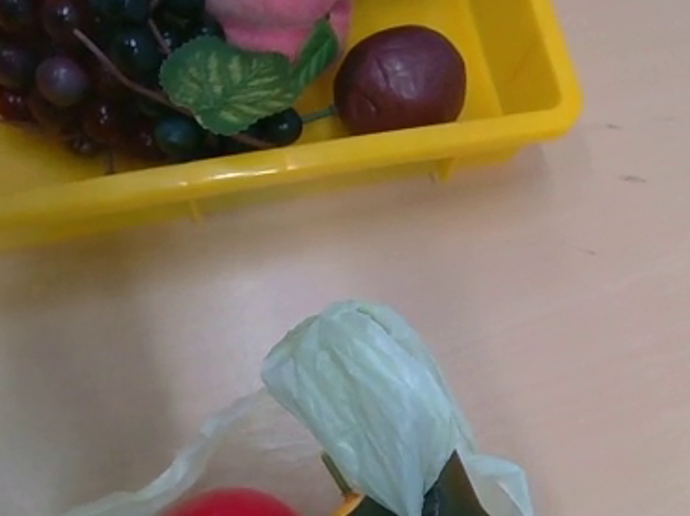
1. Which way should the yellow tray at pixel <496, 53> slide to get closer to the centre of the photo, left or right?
left
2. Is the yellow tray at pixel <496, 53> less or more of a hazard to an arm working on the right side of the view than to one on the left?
more
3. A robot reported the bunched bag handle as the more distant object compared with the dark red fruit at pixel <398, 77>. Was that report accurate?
no
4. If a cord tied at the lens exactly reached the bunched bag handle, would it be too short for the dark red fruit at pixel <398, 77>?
yes
